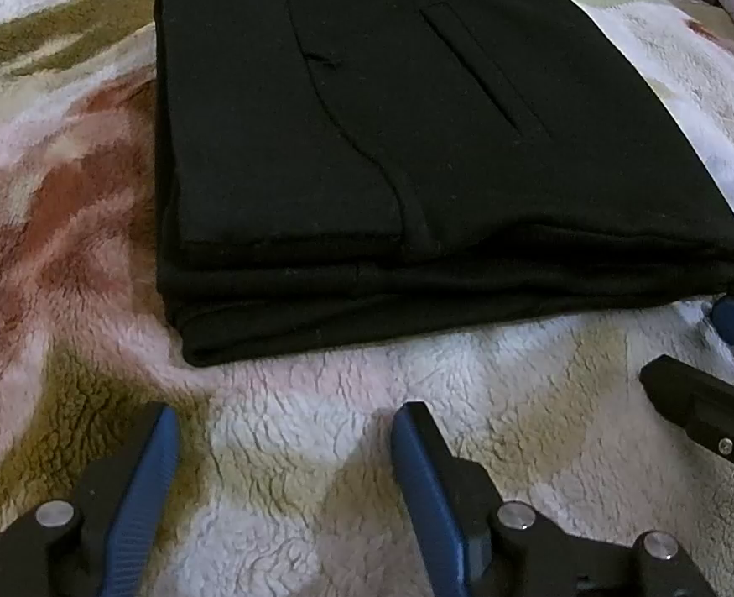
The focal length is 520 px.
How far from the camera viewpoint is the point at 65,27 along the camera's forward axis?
216 millimetres

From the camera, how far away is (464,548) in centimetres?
7.4

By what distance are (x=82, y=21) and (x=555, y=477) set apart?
0.30 meters

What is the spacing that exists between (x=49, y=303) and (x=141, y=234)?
0.03 metres

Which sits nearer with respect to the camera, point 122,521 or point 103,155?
point 122,521

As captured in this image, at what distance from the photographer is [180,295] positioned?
113 millimetres

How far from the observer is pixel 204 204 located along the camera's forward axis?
10.4 cm

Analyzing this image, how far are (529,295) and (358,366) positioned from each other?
0.169 ft

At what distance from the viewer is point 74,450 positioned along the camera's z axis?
10.4 cm

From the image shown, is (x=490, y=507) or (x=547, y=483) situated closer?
(x=490, y=507)

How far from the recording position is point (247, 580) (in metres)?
0.10

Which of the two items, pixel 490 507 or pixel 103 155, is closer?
pixel 490 507

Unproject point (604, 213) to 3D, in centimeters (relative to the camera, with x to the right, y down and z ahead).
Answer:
(6.6, -2.2, 13.1)

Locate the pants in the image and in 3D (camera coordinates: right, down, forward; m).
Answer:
[416,149], at (0.015, -0.041, 0.140)

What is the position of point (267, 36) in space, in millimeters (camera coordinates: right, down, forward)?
(-31, -89, 157)

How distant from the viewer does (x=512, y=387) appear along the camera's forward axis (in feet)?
0.43

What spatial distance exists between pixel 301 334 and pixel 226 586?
0.203 ft

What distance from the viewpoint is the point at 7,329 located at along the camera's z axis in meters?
0.12
